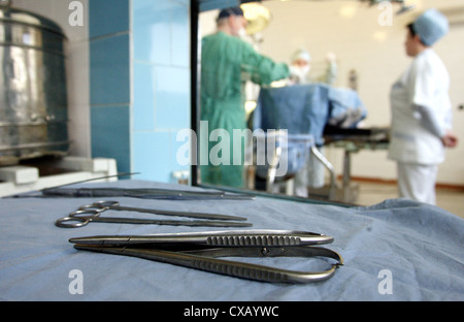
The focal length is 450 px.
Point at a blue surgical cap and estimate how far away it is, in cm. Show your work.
Pixel: (431, 26)
Edge pixels: (421, 40), (442, 13)
Size in pixels = √((442 - 421)² + (40 - 13)²) = 34 px
Actual size ≈ 23.7 cm
Depth = focal length × actual size / size in pixels = 450 × 23.7 / 34 = 313.7 cm
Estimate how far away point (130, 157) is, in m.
2.102
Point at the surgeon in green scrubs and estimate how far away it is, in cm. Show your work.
Pixel: (229, 96)
Edge pixels: (219, 183), (237, 7)
Size in pixels = √((237 - 219)² + (183 - 7)²) = 177 px
Actual size ≈ 120.5 cm
Depth = focal length × actual size / size in pixels = 450 × 120.5 / 177 = 306.4 cm
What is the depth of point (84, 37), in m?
2.147
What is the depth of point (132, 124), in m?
2.098
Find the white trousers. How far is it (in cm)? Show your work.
Pixel: (418, 182)
Edge pixels: (397, 163), (435, 198)
Size in pixels = √((435 - 397)² + (198 - 163)²) = 52 px
Actual size ≈ 36.8 cm
Depth = focal length × actual size / size in pixels = 450 × 36.8 / 52 = 318.5 cm
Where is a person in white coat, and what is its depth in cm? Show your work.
Pixel: (422, 110)
Edge pixels: (416, 199), (430, 9)
Size in pixels = √((430 - 416)² + (199 - 9)²) = 191 px
Actual size ≈ 132.3 cm
Depth = focal length × actual size / size in pixels = 450 × 132.3 / 191 = 311.7 cm
